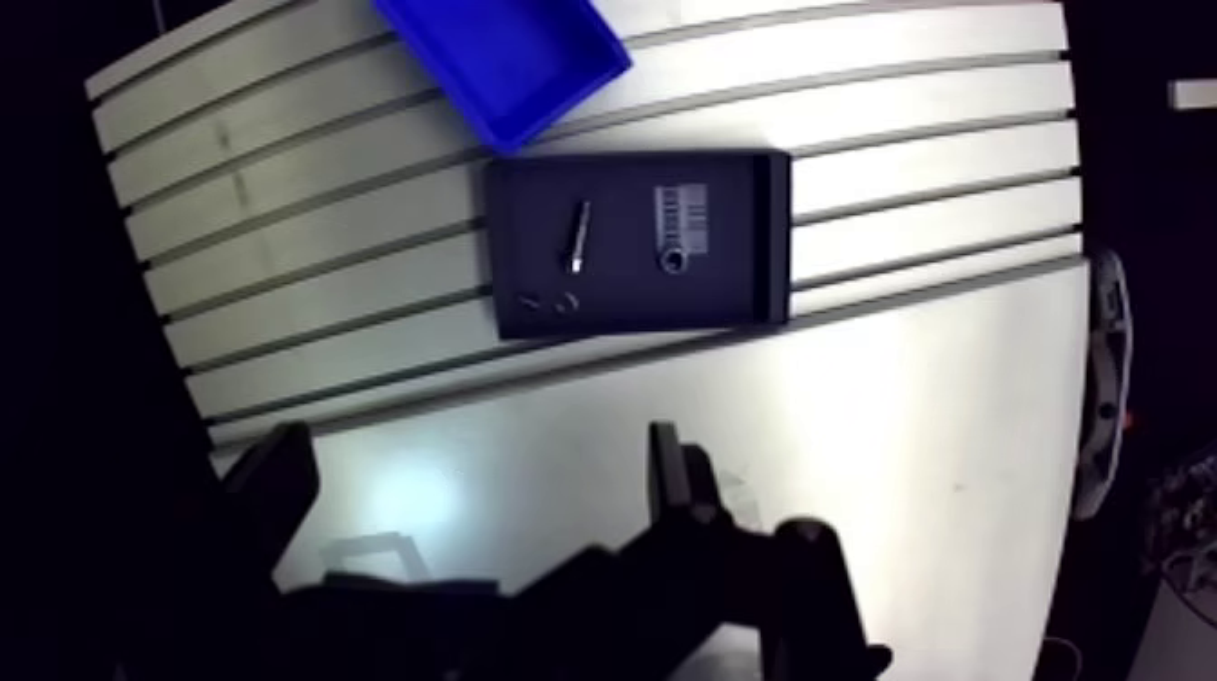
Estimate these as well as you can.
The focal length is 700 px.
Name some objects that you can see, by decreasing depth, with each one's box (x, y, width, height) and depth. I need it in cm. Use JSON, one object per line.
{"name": "metal ring", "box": [659, 246, 29, 29], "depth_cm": 49.3}
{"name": "black tray", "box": [485, 150, 306, 189], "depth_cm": 49.1}
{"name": "small metal screw", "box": [567, 199, 23, 76], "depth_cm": 48.2}
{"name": "blue plastic bin", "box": [375, 0, 255, 154], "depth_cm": 44.7}

